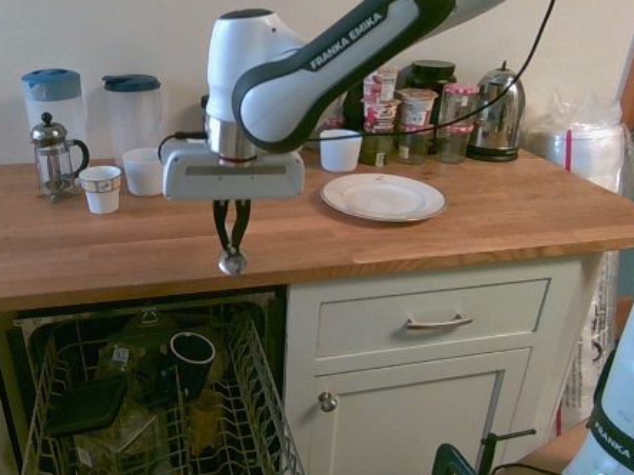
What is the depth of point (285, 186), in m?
0.827
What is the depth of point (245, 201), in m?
0.839
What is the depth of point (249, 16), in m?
0.689
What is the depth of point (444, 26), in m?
0.561
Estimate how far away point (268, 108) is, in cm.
61.1
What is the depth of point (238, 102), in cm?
62.9
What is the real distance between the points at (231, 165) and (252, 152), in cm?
4.6
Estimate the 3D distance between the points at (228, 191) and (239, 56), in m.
0.198
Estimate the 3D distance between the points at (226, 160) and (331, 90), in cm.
22.8
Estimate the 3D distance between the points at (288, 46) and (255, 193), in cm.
22.1
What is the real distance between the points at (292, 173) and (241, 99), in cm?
21.6
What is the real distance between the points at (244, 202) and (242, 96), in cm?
24.1
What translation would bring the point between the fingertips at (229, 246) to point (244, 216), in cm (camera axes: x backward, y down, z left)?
3.7, -4.6, -2.2
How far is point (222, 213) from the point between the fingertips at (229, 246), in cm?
6.8
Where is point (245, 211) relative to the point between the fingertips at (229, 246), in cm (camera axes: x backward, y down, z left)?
4.2, -5.5, -2.4
